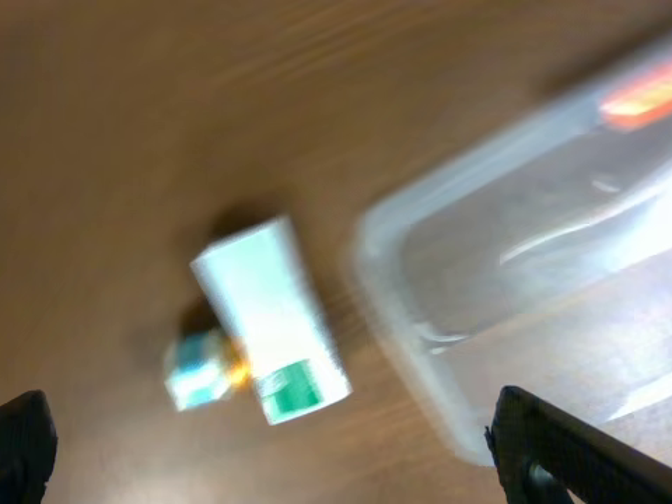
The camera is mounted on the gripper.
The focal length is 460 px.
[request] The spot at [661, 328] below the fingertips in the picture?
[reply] no
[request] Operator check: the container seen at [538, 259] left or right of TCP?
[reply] right
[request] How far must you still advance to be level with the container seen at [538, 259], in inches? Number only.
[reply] 7.5
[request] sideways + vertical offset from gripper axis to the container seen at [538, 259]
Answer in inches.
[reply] right by 6.7; down by 2.4
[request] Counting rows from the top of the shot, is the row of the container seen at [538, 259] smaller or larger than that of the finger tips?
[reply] smaller
